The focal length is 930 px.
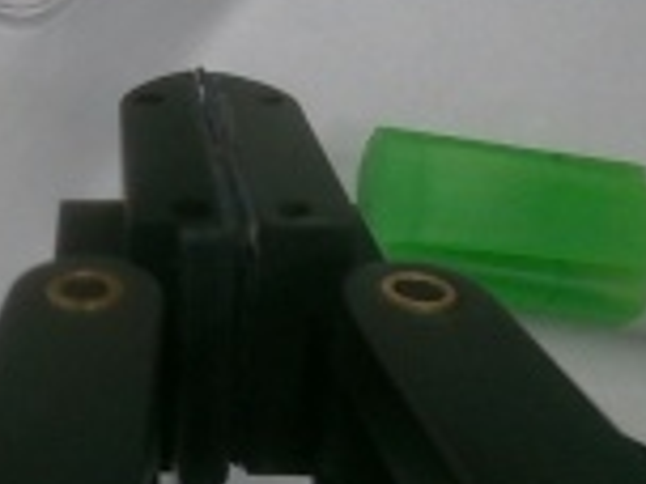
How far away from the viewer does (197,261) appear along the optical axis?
0.281ft

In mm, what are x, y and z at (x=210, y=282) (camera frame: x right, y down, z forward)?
(-11, 4, 86)

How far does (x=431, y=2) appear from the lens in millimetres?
160

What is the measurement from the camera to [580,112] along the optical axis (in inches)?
6.25

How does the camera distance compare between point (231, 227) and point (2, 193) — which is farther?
point (2, 193)

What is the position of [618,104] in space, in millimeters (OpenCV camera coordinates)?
(46, -22, 161)

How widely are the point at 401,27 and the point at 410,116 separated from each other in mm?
16

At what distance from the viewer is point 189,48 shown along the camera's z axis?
5.85 inches

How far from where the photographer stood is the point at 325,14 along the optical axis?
0.155 m

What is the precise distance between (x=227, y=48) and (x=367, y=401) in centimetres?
8.7

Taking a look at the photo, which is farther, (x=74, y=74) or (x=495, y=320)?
(x=74, y=74)

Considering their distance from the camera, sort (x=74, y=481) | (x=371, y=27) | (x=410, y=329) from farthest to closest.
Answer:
(x=371, y=27) > (x=410, y=329) > (x=74, y=481)

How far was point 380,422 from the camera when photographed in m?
0.075

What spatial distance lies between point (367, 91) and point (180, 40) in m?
0.031

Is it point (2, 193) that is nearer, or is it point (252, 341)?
point (252, 341)

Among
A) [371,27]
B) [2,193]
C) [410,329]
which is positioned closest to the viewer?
[410,329]

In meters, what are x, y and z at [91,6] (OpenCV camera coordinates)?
(-0.038, -0.039, 0.147)

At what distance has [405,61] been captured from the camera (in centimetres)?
15.5

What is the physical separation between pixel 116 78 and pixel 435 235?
0.181 ft

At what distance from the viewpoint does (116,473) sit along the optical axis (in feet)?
0.196

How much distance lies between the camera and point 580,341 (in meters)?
0.146

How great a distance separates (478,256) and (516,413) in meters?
0.064
